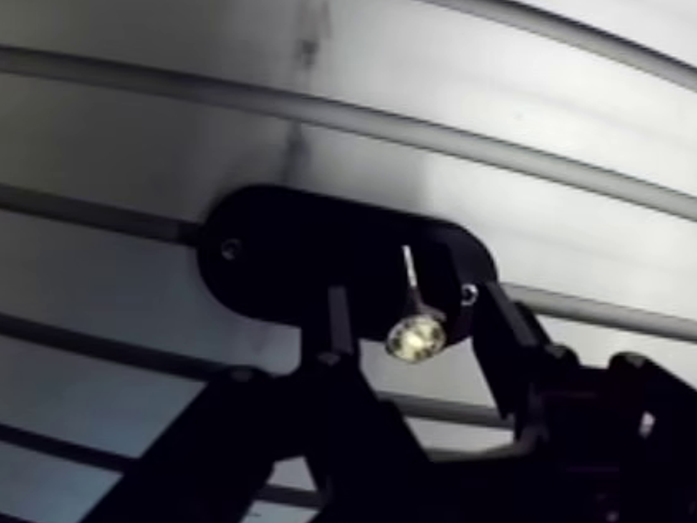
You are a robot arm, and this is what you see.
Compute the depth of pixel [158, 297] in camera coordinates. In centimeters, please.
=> Approximately 21.8cm.
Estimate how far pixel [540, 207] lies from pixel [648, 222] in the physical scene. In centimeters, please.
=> Roughly 4.8cm in a straight line.
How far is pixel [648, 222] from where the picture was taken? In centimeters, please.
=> Its depth is about 22.7cm.
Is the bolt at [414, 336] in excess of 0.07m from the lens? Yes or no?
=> Yes
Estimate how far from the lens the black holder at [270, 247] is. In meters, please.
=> 0.207m or so.
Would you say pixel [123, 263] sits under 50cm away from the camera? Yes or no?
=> Yes
